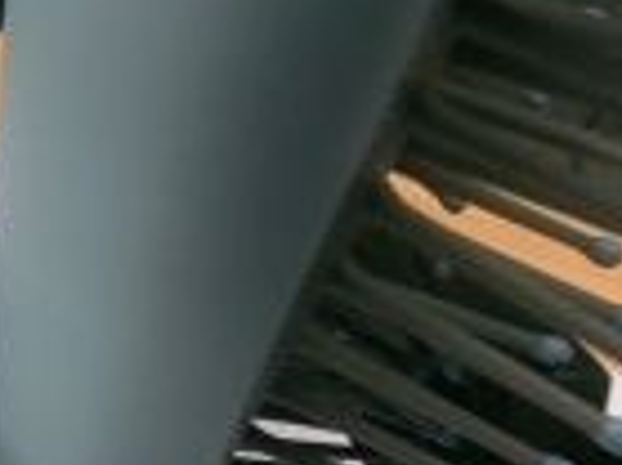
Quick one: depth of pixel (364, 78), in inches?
2

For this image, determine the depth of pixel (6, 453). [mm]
72

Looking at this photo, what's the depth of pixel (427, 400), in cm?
8

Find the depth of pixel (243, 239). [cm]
6

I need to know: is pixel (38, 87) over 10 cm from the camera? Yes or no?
no

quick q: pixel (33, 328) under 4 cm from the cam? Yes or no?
no

